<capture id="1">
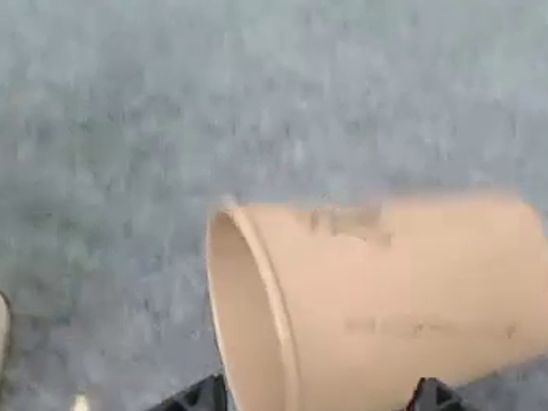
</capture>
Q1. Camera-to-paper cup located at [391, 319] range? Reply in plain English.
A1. Roughly 0.180 m.

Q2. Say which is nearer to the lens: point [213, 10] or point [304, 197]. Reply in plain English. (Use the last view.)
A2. Should be point [304, 197].

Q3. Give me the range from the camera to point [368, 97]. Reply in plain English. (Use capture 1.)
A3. 0.299 m from the camera.

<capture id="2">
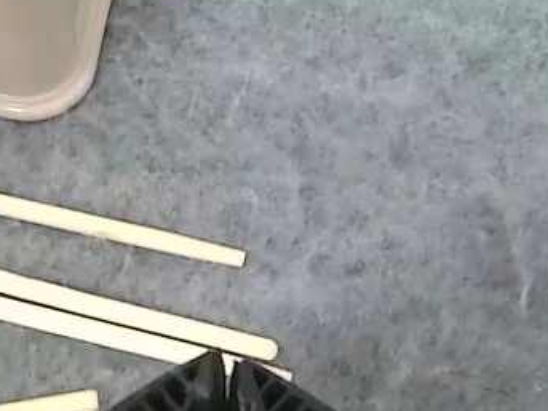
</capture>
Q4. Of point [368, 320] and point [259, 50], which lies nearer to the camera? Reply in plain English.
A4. I'd say point [368, 320].

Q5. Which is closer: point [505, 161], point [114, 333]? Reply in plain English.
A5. Closer: point [114, 333]

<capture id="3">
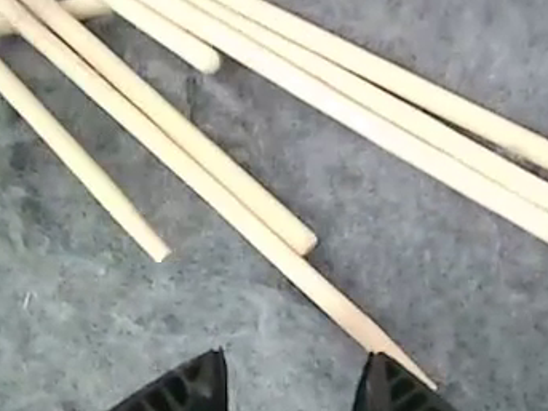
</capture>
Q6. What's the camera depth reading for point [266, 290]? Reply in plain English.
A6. It's about 0.161 m away.

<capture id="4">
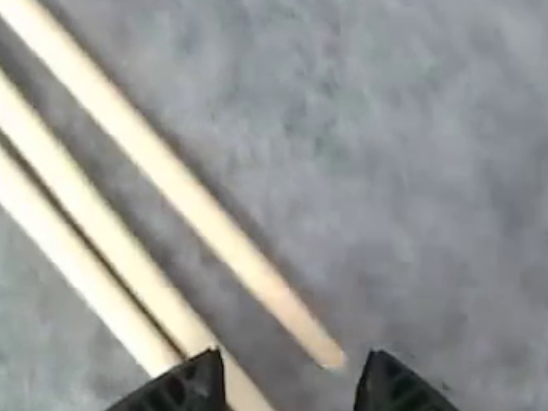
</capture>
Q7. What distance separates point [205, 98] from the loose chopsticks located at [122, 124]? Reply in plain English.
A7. Just about 0.015 m.

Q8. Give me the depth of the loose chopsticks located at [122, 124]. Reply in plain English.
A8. The loose chopsticks located at [122, 124] sit about 0.120 m away.

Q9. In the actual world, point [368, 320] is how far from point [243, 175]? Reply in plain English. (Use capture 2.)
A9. Somewhere around 0.055 m.

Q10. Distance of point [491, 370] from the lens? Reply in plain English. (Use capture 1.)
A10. About 0.206 m from the camera.

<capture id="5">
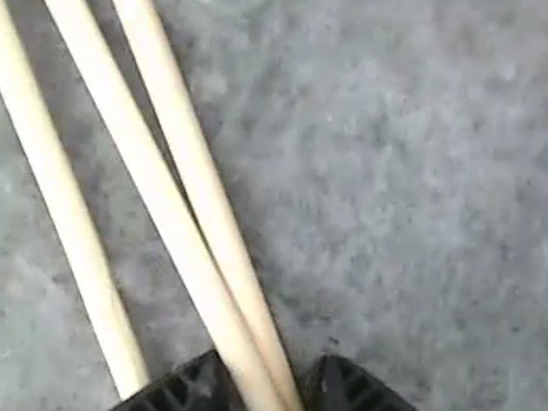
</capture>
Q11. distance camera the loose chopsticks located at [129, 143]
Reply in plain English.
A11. I'd say 0.113 m.

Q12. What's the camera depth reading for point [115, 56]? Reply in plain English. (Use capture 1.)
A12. About 0.307 m.

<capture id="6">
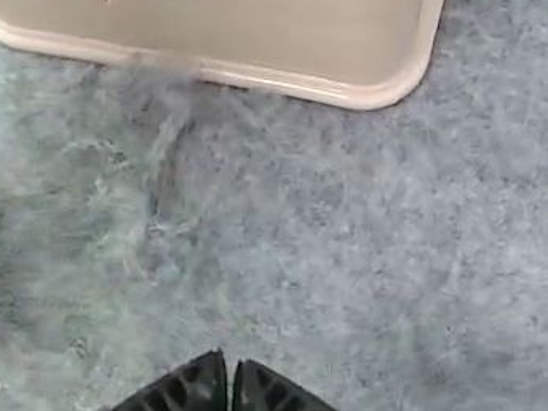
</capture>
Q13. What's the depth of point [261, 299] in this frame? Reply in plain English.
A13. 0.186 m or so.

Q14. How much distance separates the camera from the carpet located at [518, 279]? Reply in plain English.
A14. Roughly 0.180 m.

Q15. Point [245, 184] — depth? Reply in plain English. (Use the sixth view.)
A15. Depth: 0.200 m.

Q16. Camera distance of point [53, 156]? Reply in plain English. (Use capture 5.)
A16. I'd say 0.113 m.

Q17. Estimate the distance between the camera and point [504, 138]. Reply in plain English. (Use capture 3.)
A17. Depth: 0.159 m.

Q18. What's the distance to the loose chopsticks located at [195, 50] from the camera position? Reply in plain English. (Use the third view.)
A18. Roughly 0.172 m.

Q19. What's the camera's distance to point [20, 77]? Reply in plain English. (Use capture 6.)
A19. 0.223 m or so.

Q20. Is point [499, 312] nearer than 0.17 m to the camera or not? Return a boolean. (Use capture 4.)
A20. True

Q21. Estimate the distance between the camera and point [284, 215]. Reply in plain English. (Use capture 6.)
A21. Roughly 0.194 m from the viewpoint.

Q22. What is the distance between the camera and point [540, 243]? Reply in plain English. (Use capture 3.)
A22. 0.154 m.

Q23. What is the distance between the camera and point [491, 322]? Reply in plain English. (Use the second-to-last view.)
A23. About 0.117 m from the camera.

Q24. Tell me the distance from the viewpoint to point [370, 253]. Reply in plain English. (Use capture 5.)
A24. Maybe 0.117 m.

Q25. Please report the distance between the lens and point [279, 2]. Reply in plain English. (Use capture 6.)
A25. I'd estimate 0.176 m.

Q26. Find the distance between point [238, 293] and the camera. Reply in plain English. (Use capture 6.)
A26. About 0.188 m.

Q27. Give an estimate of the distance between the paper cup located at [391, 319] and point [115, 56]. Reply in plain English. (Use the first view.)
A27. The distance is about 0.183 m.

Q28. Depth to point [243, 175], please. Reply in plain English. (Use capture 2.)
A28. Its depth is about 0.208 m.

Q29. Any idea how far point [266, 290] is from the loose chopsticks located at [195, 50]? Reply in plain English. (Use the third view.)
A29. 0.058 m or so.

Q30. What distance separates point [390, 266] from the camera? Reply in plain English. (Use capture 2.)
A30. Maybe 0.199 m.

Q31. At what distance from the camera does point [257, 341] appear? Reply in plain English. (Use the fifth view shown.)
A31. The camera is 0.115 m from point [257, 341].

